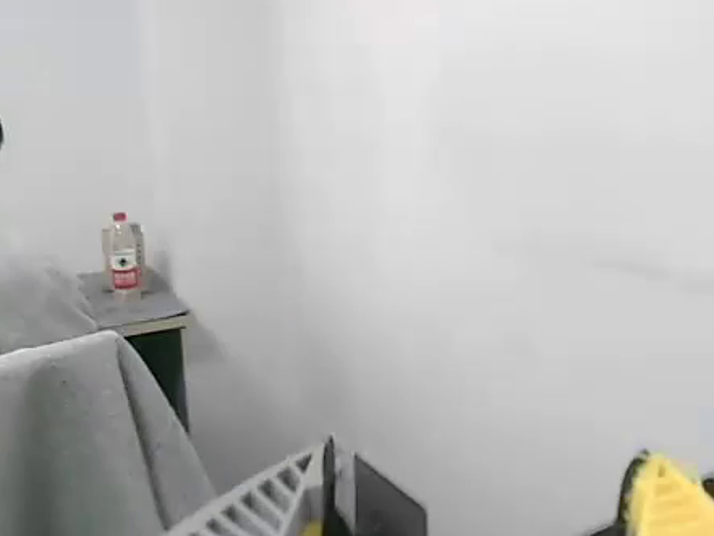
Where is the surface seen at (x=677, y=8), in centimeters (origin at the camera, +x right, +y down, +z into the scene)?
(36.9, -29.8, 82.6)

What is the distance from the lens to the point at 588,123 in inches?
38.73

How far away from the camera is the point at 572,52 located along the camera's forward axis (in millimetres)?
982

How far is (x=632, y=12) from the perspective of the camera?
88.3 centimetres

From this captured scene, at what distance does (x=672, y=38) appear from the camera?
84.0 cm

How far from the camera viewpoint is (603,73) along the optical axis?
94.2 cm

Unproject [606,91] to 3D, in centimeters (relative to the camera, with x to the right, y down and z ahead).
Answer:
(32.5, -23.0, 94.2)

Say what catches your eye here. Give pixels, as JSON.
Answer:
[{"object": "clear bottle", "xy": [122, 255]}, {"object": "small dark side table", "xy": [136, 314]}]

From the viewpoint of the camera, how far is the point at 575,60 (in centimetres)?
98.2

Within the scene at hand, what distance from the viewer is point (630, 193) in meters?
0.944

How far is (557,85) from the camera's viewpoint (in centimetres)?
102.1
